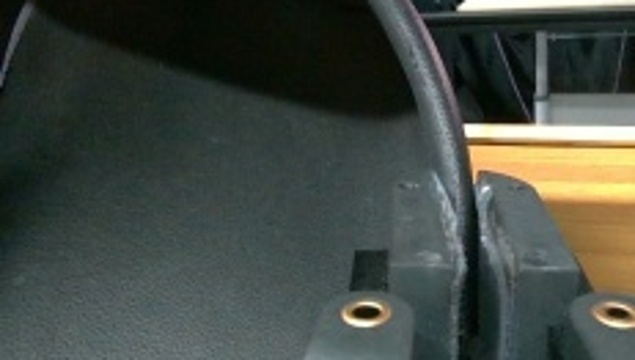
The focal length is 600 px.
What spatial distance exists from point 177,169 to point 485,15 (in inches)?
42.23

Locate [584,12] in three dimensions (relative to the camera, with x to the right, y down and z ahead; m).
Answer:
(0.493, -0.312, 1.048)

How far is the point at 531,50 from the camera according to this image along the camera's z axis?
6.623ft

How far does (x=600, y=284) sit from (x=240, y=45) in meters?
0.14

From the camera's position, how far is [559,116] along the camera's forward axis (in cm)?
170.5

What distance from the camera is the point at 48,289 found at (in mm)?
170

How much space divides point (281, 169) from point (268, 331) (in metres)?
0.05

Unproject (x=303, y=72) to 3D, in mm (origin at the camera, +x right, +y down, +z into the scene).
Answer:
(-3, -31, 178)

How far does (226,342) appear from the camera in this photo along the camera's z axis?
0.476ft

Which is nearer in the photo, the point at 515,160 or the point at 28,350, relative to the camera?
the point at 28,350

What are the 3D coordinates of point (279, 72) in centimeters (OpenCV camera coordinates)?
(-1.1, -3.2, 18.0)

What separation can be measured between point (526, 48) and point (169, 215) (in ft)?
6.70

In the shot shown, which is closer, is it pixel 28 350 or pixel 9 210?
pixel 28 350

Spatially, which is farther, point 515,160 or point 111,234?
point 515,160

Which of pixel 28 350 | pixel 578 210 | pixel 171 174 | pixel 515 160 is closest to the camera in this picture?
pixel 28 350

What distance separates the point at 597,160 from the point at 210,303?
0.21 m

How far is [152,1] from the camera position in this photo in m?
0.19

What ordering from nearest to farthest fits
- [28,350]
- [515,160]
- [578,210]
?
[28,350]
[578,210]
[515,160]

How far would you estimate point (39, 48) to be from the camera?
0.19 m

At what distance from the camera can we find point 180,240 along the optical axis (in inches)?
6.69

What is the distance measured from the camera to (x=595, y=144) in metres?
0.29

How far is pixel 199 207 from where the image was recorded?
0.568 ft

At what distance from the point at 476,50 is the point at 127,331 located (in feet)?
6.83
